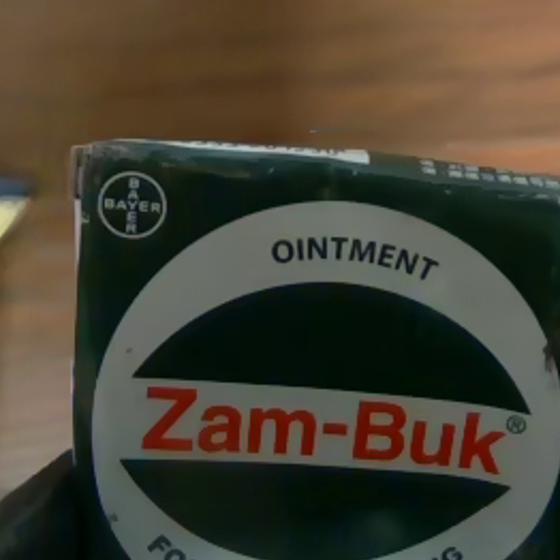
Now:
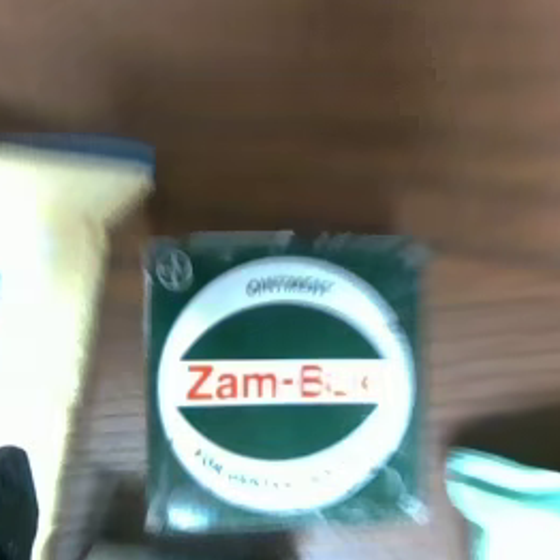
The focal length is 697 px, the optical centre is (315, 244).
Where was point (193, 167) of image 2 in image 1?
[66, 196]
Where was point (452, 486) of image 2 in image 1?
hidden
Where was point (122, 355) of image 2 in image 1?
[17, 384]
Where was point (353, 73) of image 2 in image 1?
[211, 91]
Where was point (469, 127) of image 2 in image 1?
[325, 129]
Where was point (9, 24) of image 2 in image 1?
out of view
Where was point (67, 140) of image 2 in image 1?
out of view
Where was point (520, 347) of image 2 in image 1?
hidden
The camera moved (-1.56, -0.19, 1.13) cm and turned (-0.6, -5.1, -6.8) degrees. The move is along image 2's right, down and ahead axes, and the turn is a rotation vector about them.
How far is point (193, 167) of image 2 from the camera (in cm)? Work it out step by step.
Match in image 1: (66, 196)
Lens distortion: small
Without the rotation = (66, 196) rotated by (0.6, 5.1, 6.8) degrees = (141, 165)
Disparity in x = 141 - 193 = -52 px
Pixels from centre = 141 - 315 = -174 px
Depth = (focal length · move right - pixels from centre · move ahead) / disparity = (697 · (-1.56) - (-174) · 1.13) / (-52) = (-1087.32 - (-196.62)) / (-52) = -890.7 / (-52) = 17.1 cm
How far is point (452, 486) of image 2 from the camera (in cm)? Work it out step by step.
Match in image 1: hidden, so can't triangulate
Depth by eye ≈ 17.2 cm
